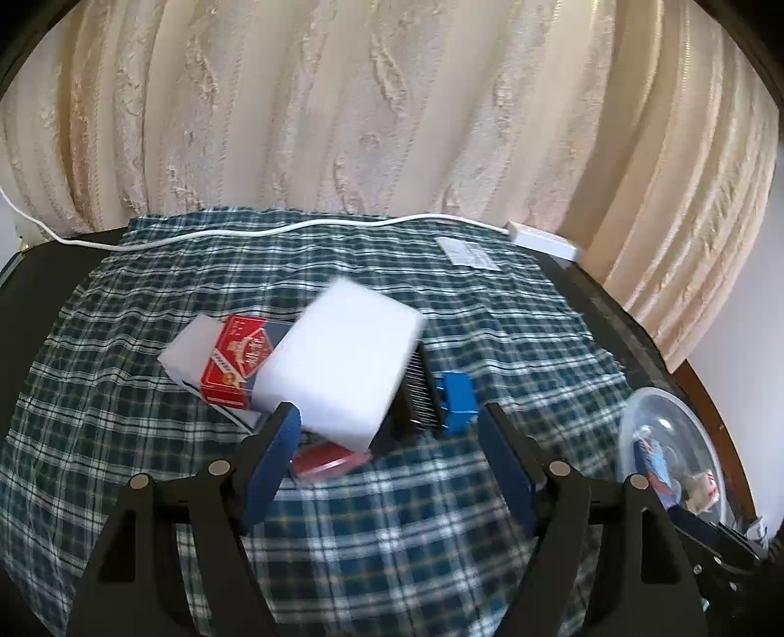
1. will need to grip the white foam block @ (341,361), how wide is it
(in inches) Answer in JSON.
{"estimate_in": 2.3}
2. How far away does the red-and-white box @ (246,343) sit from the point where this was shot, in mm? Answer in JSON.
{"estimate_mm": 160}
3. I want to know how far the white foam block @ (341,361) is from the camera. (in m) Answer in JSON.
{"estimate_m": 0.135}
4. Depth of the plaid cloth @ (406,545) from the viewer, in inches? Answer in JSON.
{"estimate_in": 5.5}
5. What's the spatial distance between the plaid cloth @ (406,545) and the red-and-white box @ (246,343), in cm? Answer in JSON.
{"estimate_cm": 14.9}
